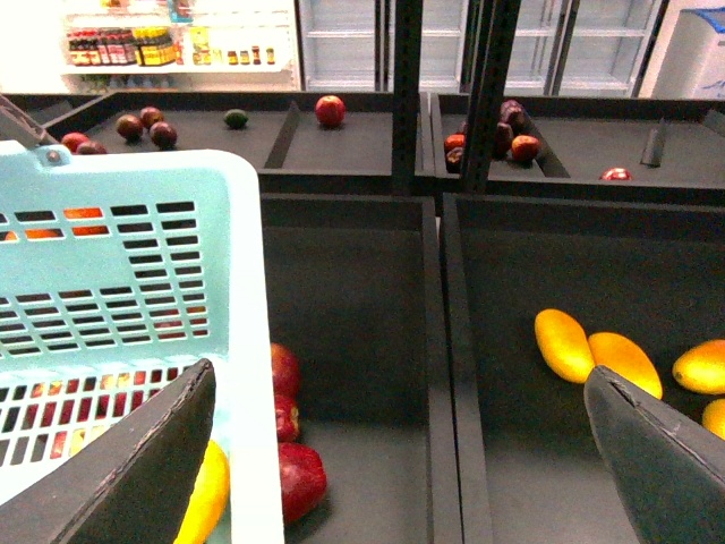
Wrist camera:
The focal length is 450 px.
1. Before grasping the handle @ <18, 127>, does the gripper need to go left?
Yep.
2. Before grasping the basket @ <131, 263>, does the gripper need to go left?
Yep.
3. What advance is still needed to bring the fingertips level with the handle @ <18, 127>? A rough figure will do. Use a full sentence.
Moving straight along its axis, the tool tip reaches the level of the handle @ <18, 127> after 0.20m.
4. How far forward until the jaws are level with the basket @ <131, 263>? A rough figure will do. Use a full sentence.
The forward distance from the fingertips along the gripper's pointing direction to the basket @ <131, 263> is 0.23m.
5. I want to point straight at the handle @ <18, 127>. In my camera view, up or down? Use a full sentence.
To point right at the handle @ <18, 127>, the image-frame shift for the gripper is up.
